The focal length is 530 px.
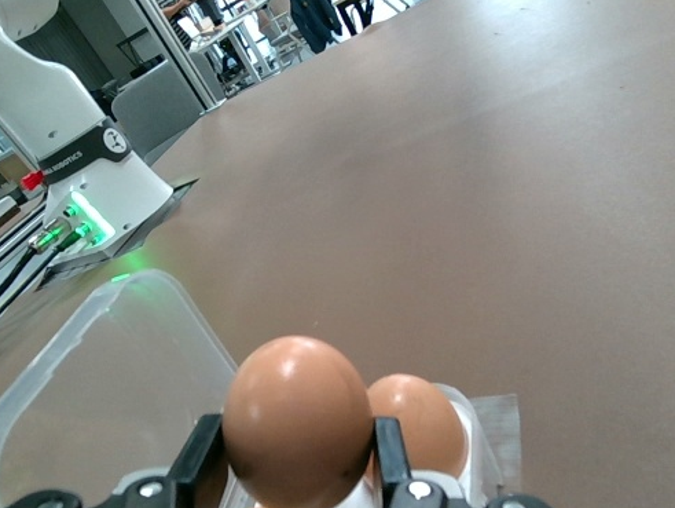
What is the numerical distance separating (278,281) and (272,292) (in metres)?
0.01

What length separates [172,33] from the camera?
1335 mm

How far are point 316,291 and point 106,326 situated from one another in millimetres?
221

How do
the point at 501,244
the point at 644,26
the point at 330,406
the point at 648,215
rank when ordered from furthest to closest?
the point at 644,26
the point at 501,244
the point at 648,215
the point at 330,406

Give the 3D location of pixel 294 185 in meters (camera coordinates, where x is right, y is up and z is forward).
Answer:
(-0.048, 0.078, 0.604)

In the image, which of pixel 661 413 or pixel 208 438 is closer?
pixel 208 438

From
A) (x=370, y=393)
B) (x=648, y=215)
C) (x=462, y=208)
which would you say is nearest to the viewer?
(x=370, y=393)

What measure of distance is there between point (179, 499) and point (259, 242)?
41.0 centimetres

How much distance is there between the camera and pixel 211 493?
0.14 meters

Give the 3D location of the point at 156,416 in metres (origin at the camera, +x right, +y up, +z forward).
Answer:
(-0.072, -0.065, 0.212)

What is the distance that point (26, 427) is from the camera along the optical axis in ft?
0.50

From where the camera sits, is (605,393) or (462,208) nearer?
(605,393)

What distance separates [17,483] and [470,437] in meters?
0.15

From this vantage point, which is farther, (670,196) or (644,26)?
(644,26)

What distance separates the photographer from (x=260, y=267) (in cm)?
47.4

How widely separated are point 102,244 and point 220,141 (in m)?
0.34

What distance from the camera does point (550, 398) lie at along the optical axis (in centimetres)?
23.1

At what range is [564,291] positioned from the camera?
278 millimetres

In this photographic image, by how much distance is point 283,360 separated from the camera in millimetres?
147

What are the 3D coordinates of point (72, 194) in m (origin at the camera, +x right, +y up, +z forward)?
(-0.353, 0.079, 0.704)

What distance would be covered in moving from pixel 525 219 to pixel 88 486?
283 millimetres

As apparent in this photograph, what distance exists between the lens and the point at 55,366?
0.17 meters

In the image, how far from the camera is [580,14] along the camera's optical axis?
1.999ft
